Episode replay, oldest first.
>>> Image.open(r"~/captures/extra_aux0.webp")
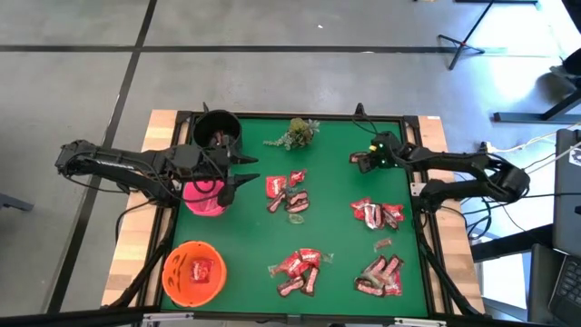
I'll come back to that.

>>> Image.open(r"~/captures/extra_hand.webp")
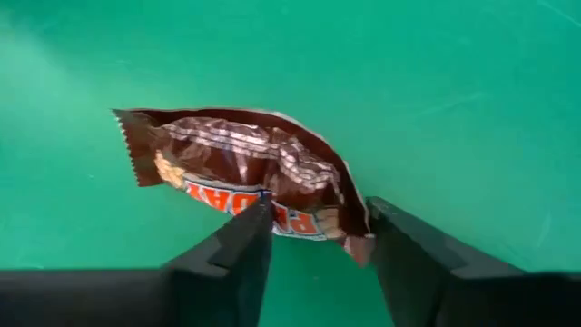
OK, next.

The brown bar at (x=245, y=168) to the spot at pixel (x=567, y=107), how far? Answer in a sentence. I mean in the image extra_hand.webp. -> My estimate is 11.8 cm.
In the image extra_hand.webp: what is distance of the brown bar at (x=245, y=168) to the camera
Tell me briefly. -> Around 9.7 cm.
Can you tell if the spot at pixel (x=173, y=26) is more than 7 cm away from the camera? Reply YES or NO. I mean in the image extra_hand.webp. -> YES
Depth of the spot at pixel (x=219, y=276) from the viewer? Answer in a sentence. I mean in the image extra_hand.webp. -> It's 5.3 cm away.
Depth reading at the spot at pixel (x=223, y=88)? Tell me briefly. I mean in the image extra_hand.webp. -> About 13.1 cm.
